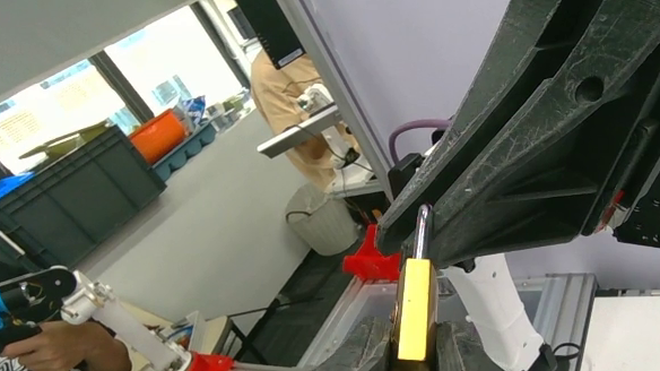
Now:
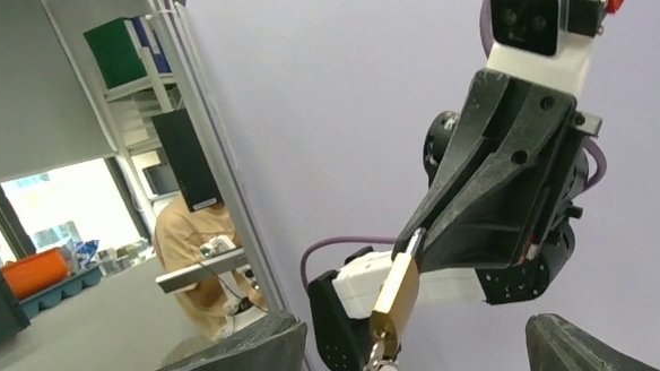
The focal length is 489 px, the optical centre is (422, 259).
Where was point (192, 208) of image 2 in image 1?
[278, 65]
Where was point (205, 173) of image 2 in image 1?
[282, 24]
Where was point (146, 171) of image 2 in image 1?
[231, 14]
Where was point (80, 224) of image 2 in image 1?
[184, 78]
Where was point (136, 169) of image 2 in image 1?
[221, 12]
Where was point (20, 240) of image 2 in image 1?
[136, 101]
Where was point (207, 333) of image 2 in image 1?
[320, 185]
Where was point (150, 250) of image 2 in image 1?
[253, 101]
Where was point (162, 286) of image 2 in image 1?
[266, 153]
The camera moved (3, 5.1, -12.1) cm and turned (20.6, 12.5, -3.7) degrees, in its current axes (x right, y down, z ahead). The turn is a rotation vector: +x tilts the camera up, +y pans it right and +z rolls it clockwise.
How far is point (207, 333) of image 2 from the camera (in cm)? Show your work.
Match in image 1: (320, 185)
Lens distortion: small
Corrected for the turn = (320, 185) rotated by (-20.6, -12.5, 3.7) degrees = (199, 354)
Shift in y = 354 - 333 = 21 px
Pixels from centre = 354 - 259 = 95 px
Depth = (focal length · move down - pixels from centre · move ahead) / shift = (489 · 5.1 - 95 · (-12.1)) / 21 = (2493.9 - (-1149.5)) / 21 = 3643.4 / 21 = 173.5 cm
